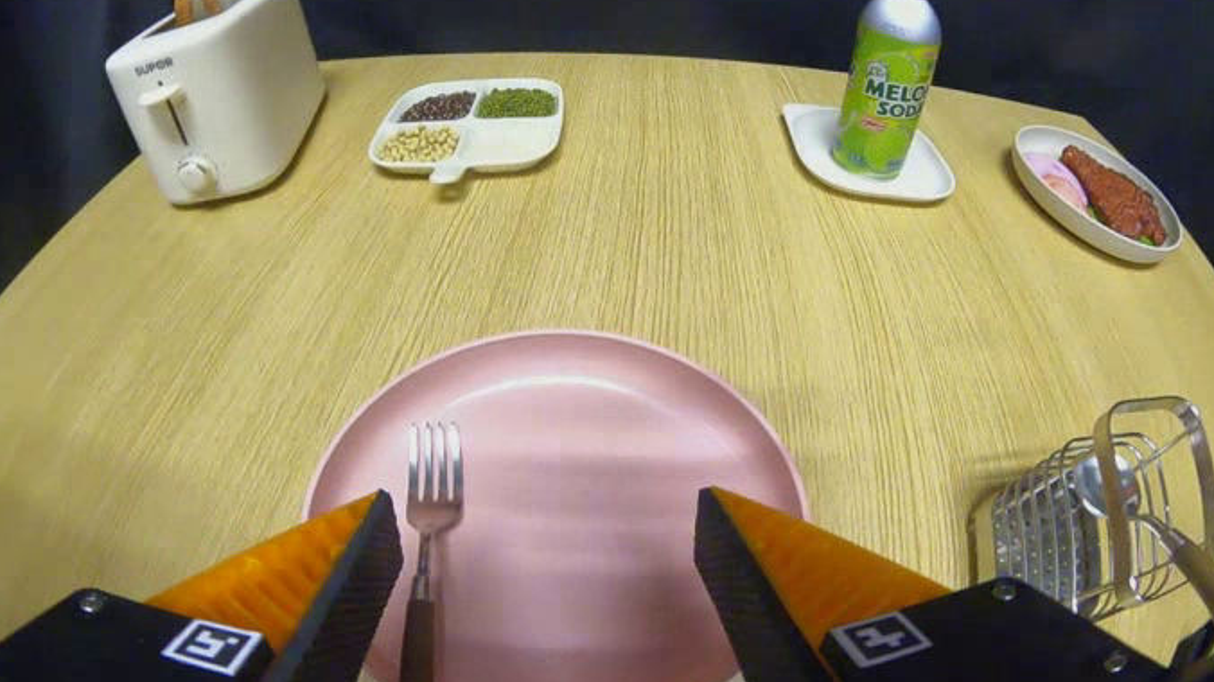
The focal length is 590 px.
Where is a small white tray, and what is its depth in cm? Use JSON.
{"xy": [503, 144], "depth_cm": 44.9}
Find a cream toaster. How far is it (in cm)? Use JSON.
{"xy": [216, 81], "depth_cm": 35.7}
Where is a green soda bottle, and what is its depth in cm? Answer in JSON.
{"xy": [895, 60], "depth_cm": 32.4}
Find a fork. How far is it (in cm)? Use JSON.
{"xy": [431, 458], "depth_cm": 24.6}
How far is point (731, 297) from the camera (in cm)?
32.5
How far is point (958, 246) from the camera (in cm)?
34.2
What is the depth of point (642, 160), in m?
0.45
